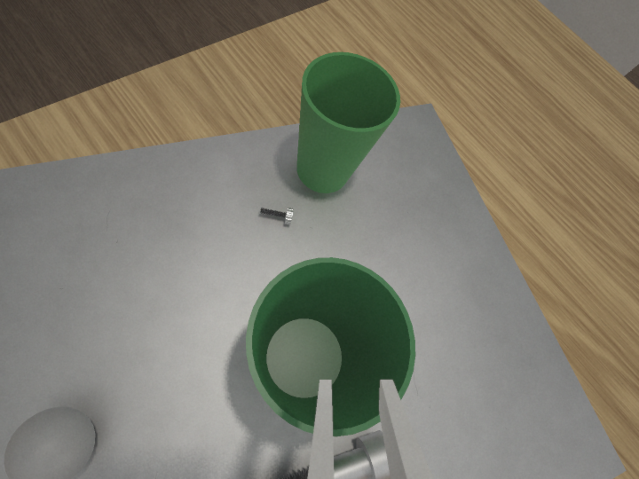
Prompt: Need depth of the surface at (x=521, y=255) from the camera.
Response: Approximately 36.1 centimetres

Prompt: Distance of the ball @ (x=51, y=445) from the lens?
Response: Approximately 20.1 centimetres

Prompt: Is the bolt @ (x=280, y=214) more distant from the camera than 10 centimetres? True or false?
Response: True

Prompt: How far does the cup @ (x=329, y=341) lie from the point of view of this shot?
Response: Approximately 28.8 centimetres

